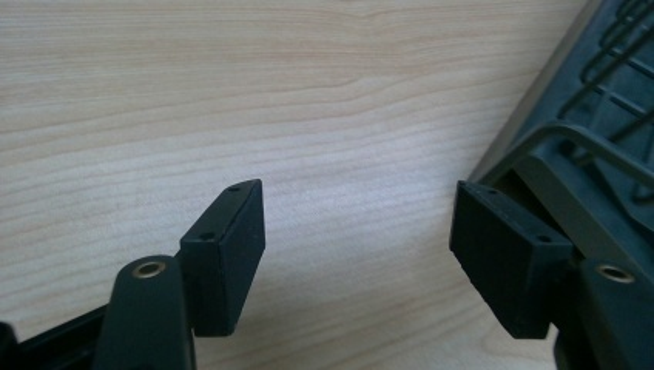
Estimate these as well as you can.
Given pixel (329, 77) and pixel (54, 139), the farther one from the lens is pixel (329, 77).
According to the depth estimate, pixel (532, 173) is 11 centimeters from the camera.
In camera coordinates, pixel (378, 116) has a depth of 16 centimeters.
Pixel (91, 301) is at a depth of 11 centimeters.
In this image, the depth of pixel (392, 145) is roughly 16 centimeters.
